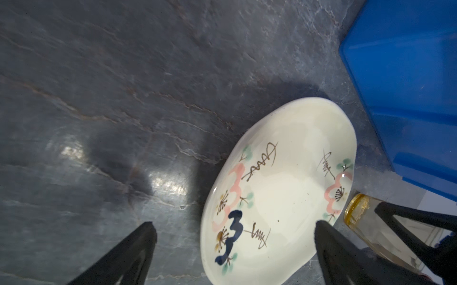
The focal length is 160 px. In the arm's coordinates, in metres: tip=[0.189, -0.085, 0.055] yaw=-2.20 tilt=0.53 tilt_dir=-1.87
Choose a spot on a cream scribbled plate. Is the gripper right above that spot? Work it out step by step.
Cream scribbled plate: at (283, 183)
Spot straight below the gripper: (212, 205)
Error right in the picture ≈ 0.086 m
Error up in the picture ≈ -0.016 m, after correcting for the viewing angle (in raw pixels, the point is above the landing spot)
Picture right, in the arm's axes = (cos(yaw), sin(yaw)) = (cos(-2.20), sin(-2.20)) = (-0.589, -0.808)
Picture up, in the arm's axes = (-sin(yaw), cos(yaw)) = (0.808, -0.589)
Move = error right · picture right + error up · picture up = 0.086 · (-0.589, -0.808) + (-0.016) · (0.808, -0.589) = (-0.064, -0.060) m
Goal = tip + move = (0.189, -0.085) + (-0.064, -0.060) = (0.125, -0.145) m
Distance to move = √((-0.064)² + (-0.060)²) = 0.088 m
Lined up (within 0.02 m)? 0.088 ≥ 0.02, so no
